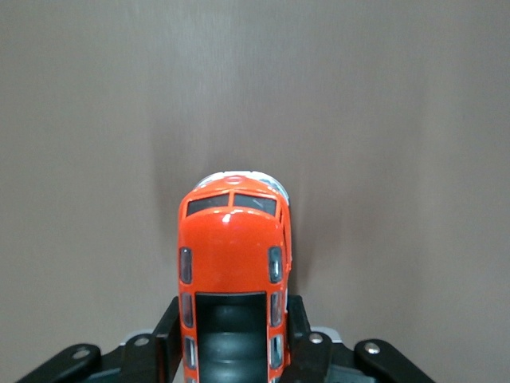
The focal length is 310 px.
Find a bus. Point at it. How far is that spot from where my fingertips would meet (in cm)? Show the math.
Where the fingertips would meet: at (238, 311), depth ≈ 16.4 cm
Bus: at (234, 255), depth ≈ 11.5 cm
Forward = object depth − fingertip depth = 11.5 − 16.4 = -4.9 cm
Right of the fingertips ≈ 0.2 cm
Down from the fingertips ≈ -4.0 cm
Distance = √(forward² + right² + down²) = √((-4.9)² + 0.2² + (-4.0)²) = 6.3 cm
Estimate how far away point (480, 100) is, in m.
0.159
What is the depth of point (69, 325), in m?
0.175
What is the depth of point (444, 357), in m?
0.175
